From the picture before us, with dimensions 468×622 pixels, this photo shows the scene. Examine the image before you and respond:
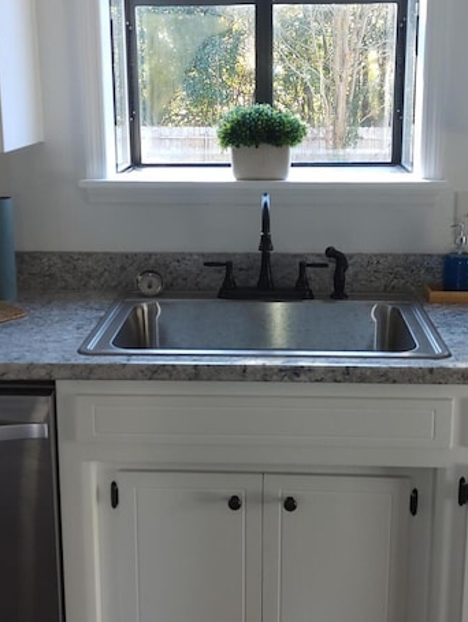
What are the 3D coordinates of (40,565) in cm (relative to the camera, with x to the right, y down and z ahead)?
(-44, 58, 178)

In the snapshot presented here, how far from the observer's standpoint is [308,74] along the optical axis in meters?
2.24

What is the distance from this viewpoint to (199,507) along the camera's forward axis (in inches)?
70.0

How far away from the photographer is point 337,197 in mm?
2107

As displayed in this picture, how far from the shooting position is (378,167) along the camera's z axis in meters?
2.30

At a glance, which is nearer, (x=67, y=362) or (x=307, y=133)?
(x=67, y=362)

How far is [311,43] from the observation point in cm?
222

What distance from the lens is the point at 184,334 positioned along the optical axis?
6.98ft

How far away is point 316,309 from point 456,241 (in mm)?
455

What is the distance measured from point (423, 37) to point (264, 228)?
0.69 m

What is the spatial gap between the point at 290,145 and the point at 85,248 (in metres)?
0.68

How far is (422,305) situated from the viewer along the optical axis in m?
2.04

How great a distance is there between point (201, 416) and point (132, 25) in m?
1.28

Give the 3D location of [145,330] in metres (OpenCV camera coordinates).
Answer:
(-0.25, 0.05, 2.11)

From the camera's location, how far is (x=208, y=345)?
2129mm

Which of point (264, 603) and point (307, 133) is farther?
point (307, 133)

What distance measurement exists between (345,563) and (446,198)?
1.03 m

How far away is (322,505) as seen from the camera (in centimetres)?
176

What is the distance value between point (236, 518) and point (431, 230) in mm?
984

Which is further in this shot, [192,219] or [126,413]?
[192,219]

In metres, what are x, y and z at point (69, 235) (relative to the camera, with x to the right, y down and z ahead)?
(-0.49, -0.23, 2.21)
